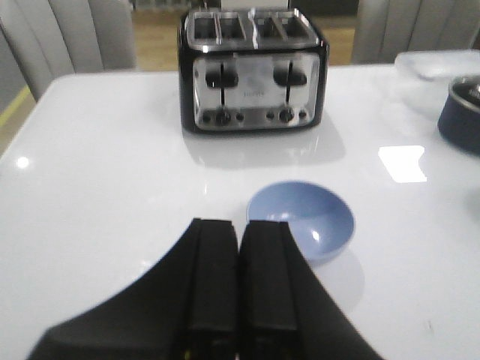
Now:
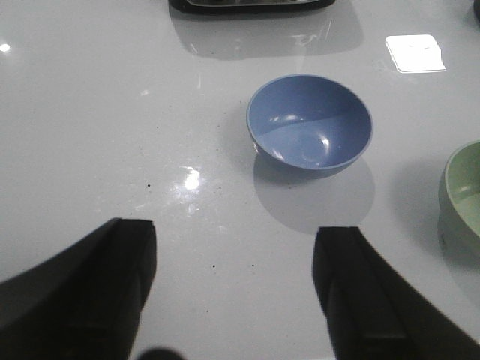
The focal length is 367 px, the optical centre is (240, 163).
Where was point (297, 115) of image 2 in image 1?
[290, 213]
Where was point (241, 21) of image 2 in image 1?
[242, 139]
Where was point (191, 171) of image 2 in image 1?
hidden
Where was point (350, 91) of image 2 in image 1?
[334, 192]
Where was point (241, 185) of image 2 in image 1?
hidden
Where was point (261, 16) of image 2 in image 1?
[259, 135]
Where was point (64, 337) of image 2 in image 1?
on the gripper
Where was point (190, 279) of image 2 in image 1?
out of view
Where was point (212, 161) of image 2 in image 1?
hidden
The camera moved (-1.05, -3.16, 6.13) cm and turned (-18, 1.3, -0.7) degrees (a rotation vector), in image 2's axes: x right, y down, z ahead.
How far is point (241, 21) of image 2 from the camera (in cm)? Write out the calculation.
Same point in image 1: (242, 139)
Lens distortion: small
Corrected for the turn = (242, 139) rotated by (18, -1.3, 0.7) degrees = (235, 17)
Parallax in x = 235 - 241 = -6 px, too small to triangulate
Depth: about 57.2 cm
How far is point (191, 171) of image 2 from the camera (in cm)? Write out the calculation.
Same point in image 1: hidden, so can't triangulate
Depth: about 41.5 cm
